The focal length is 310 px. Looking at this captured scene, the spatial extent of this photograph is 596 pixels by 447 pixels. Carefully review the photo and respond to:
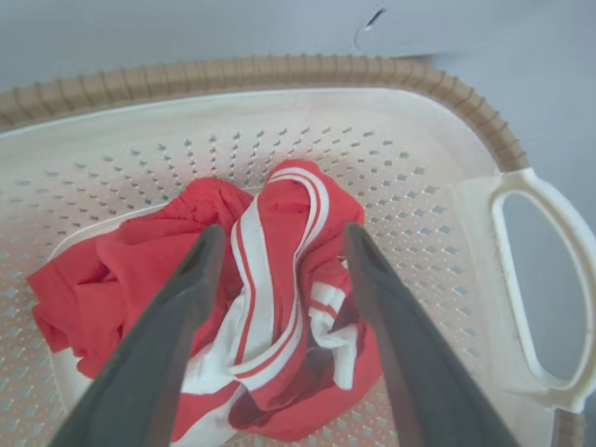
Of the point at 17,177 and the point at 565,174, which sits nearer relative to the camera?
the point at 17,177

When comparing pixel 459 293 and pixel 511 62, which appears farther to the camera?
pixel 511 62

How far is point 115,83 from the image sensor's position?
0.107 metres

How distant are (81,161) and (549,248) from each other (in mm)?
429

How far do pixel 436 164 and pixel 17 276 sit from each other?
25.7 cm

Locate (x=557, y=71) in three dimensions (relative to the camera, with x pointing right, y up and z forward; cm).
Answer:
(31.3, 18.3, 35.7)

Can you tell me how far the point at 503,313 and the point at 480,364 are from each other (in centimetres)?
4.0

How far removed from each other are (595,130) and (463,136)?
1.138ft

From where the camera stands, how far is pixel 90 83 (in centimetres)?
10.4

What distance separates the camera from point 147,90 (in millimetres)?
113

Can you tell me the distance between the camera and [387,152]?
7.76 inches

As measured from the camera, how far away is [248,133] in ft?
0.517

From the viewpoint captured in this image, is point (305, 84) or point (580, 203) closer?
point (305, 84)

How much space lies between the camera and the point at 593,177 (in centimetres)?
35.7

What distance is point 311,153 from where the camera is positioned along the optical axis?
0.644ft

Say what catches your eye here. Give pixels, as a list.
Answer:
- clothes (267, 279)

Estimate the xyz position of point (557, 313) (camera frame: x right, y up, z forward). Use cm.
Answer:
(28.3, -9.9, 33.4)

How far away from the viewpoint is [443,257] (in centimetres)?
21.4
